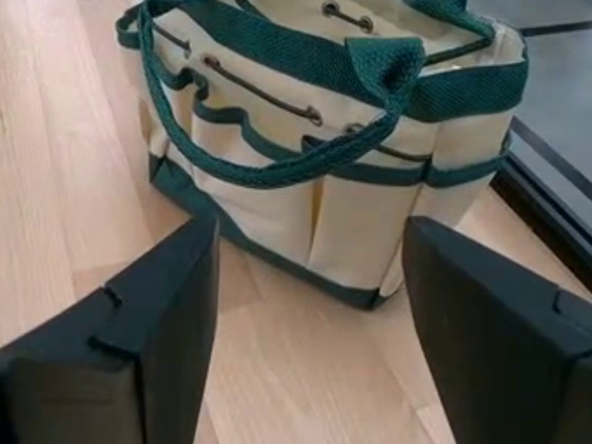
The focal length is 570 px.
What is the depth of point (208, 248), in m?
0.092
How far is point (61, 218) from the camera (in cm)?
33.6
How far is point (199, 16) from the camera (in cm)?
25.0
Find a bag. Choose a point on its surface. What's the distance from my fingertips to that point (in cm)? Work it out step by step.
Where the fingertips would meet: at (323, 245), depth ≈ 10.9 cm
Bag: at (321, 96), depth ≈ 23.5 cm
Ahead = object depth - fingertip depth = 23.5 - 10.9 = 12.6 cm
Right of the fingertips ≈ 1.1 cm
Down from the fingertips ≈ -4.0 cm
Distance = √(ahead² + right² + down²) = √(12.6² + 1.1² + (-4.0)²) = 13.3 cm
